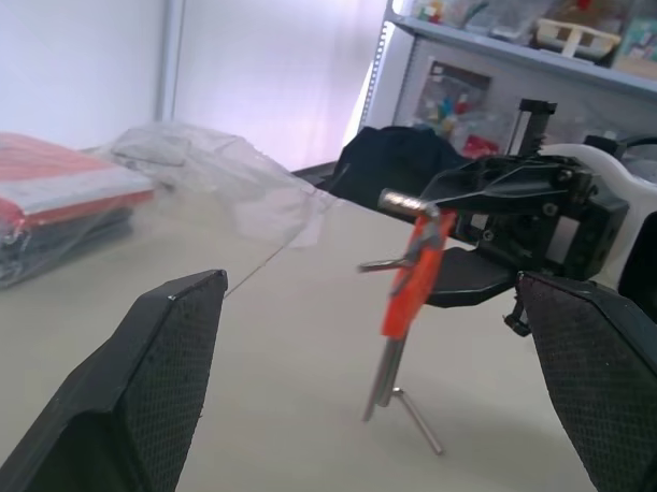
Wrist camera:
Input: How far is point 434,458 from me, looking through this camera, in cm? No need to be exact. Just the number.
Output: 30
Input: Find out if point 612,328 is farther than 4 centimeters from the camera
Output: yes
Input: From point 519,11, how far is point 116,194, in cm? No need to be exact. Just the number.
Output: 142
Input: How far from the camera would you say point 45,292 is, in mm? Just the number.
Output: 356
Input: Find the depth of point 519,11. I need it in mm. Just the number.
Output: 1348
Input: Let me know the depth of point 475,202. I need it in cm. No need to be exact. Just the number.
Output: 15
